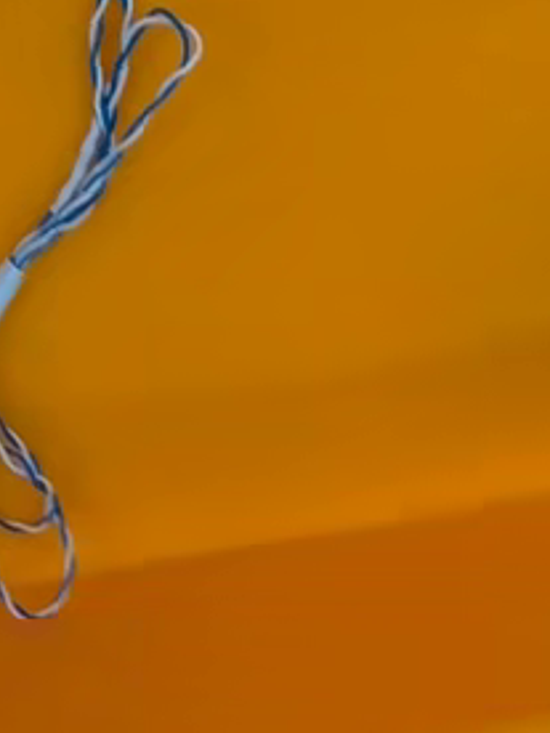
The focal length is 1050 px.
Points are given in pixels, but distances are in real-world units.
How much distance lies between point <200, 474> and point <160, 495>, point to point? Roughly 1.1 cm.
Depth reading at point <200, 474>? Roughly 26.0 cm.
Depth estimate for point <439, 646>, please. Roughly 24.5 cm.
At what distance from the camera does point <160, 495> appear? Roughly 26.2 cm.
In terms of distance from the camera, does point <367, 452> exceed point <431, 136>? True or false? True.
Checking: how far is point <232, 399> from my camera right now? Roughly 25.1 cm.
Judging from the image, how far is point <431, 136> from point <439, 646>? Roughly 11.5 cm.
